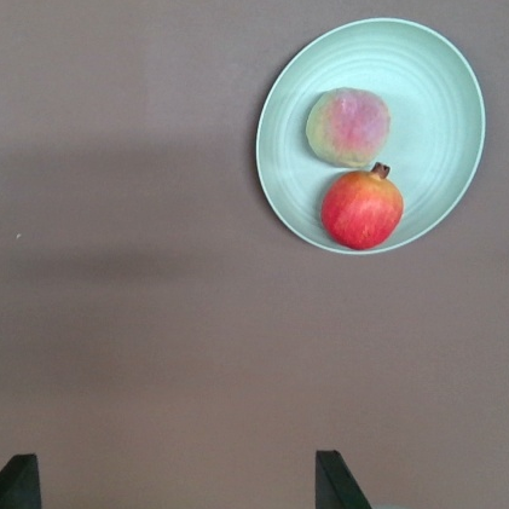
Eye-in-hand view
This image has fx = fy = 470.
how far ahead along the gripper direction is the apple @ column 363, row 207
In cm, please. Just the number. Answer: 29.6
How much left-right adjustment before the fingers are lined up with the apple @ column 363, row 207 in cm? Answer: 16.2 right
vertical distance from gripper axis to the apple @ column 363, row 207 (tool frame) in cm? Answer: 10.5 up
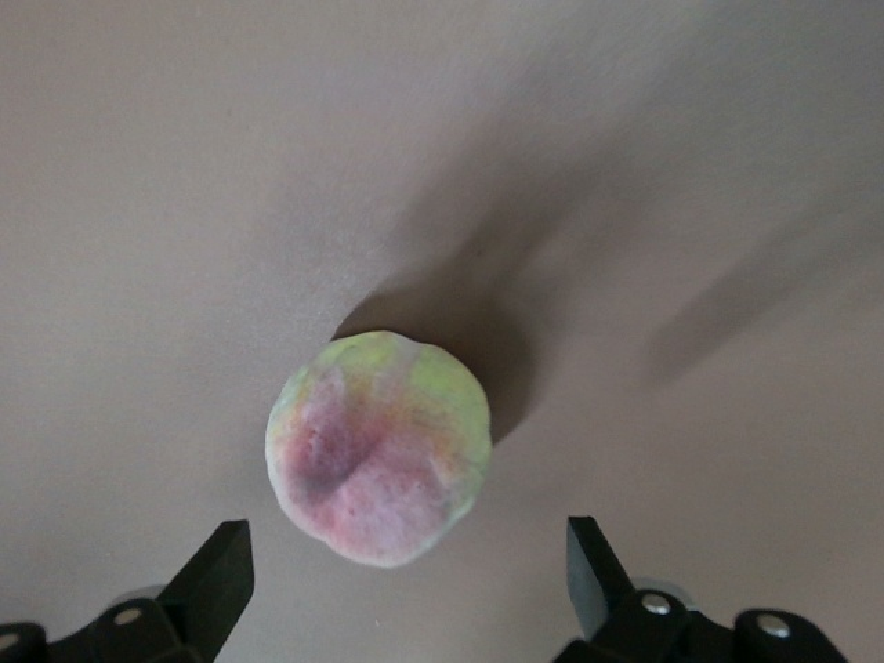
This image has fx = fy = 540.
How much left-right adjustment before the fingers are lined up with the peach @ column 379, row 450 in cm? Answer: 0.9 left
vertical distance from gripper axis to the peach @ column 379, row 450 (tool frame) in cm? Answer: 2.6 up
